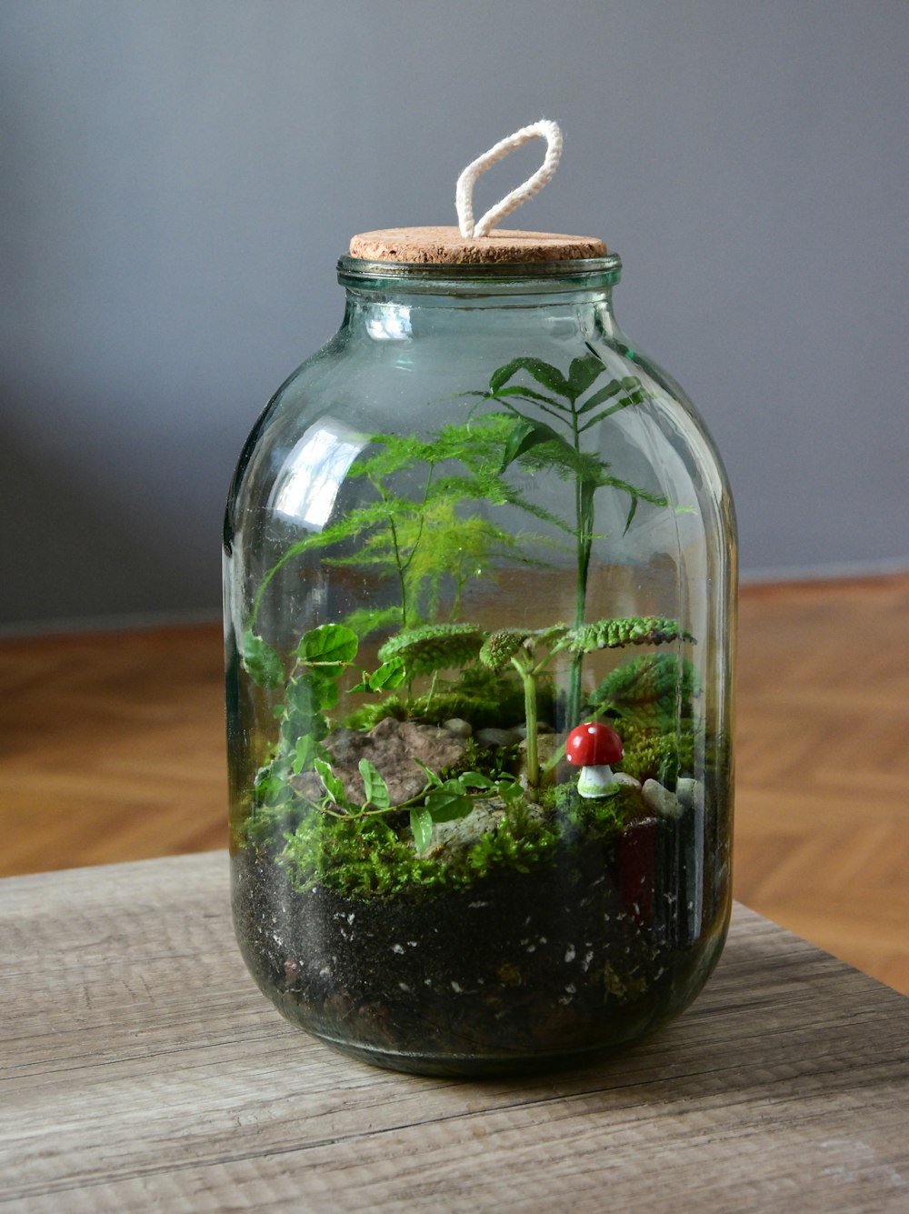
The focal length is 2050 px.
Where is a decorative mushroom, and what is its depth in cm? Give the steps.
Location: (594, 757)
Endpoints: (591, 721), (596, 796)
Size in pixels = √((596 - 591)² + (796 - 721)²) = 75 px
Actual size ≈ 2.3 cm
Depth = focal length × actual size / size in pixels = 2050 × 2.3 / 75 = 62.9 cm
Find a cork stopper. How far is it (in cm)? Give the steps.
Location: (473, 246)
Endpoints: (351, 245), (605, 249)
Size in pixels = √((605 - 351)² + (249 - 245)²) = 254 px
Actual size ≈ 7.8 cm
Depth = focal length × actual size / size in pixels = 2050 × 7.8 / 254 = 63.0 cm
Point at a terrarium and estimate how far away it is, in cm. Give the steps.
Location: (480, 671)
Endpoints: (473, 235), (480, 1072)
Size in pixels = √((480 - 473)² + (1072 - 235)²) = 837 px
Actual size ≈ 26.7 cm
Depth = focal length × actual size / size in pixels = 2050 × 26.7 / 837 = 65.4 cm
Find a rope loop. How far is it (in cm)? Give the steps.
Location: (516, 193)
Endpoints: (458, 225), (557, 123)
Size in pixels = √((557 - 458)² + (225 - 123)²) = 142 px
Actual size ≈ 4.6 cm
Depth = focal length × actual size / size in pixels = 2050 × 4.6 / 142 = 66.4 cm
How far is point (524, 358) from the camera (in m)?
0.65
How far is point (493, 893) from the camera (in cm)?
63.0
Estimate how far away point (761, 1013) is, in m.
0.71
